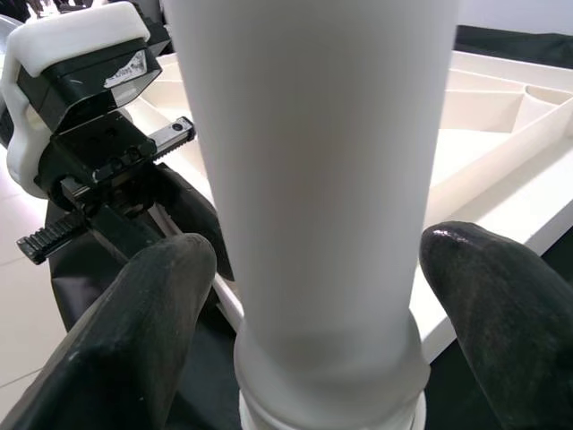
From the viewpoint of this photo, the point at (141, 218) is 202 mm away.
From the viewpoint of this photo, the point at (317, 360) is 73 mm away.
From the viewpoint of this photo, the point at (409, 252) is 72 mm away.
From the viewpoint of this photo, the point at (87, 29) is 118 mm away.
From the viewpoint of this photo, the point at (158, 221) is 205 mm away.
From the viewpoint of this photo, the point at (518, 262) is 71 mm away.
Relative to the camera, the point at (382, 415) sits at a depth of 79 mm.
